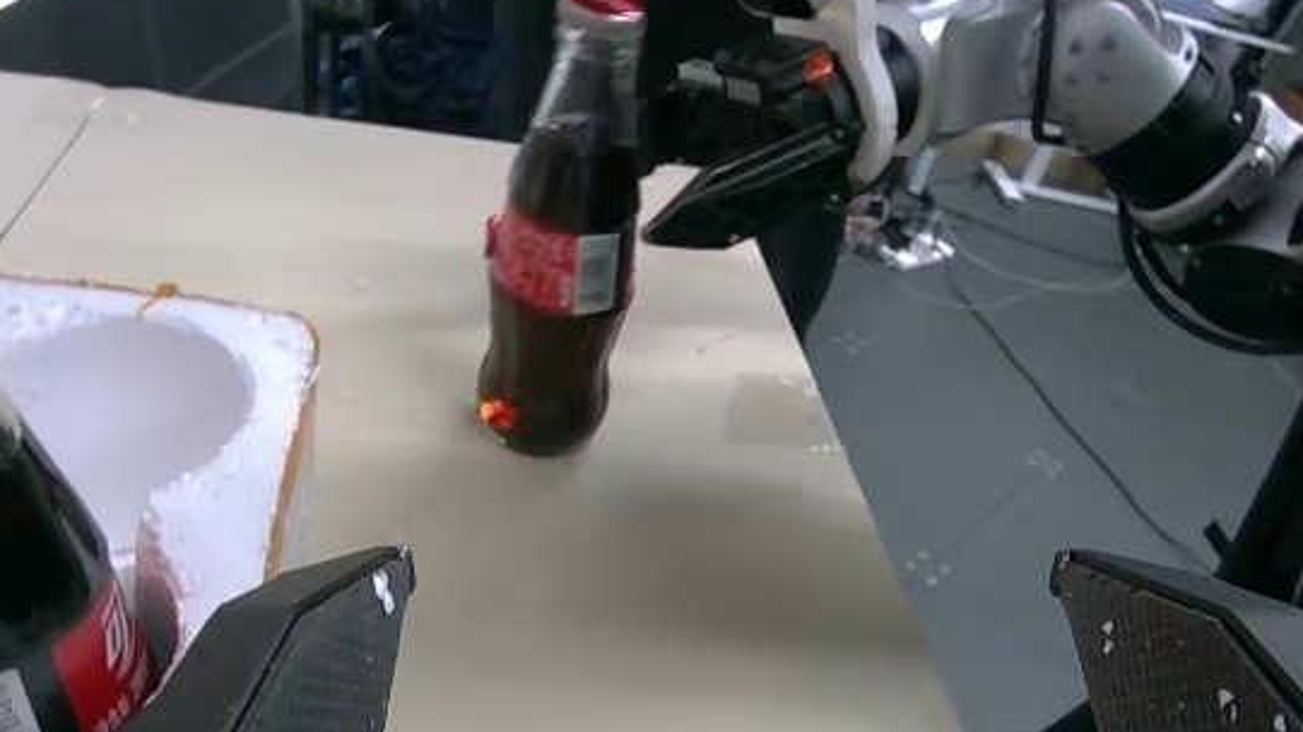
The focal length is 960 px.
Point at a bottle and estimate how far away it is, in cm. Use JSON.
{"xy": [564, 232], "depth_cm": 34.2}
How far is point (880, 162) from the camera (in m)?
0.347
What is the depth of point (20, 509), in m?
0.158
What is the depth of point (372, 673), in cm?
8.9
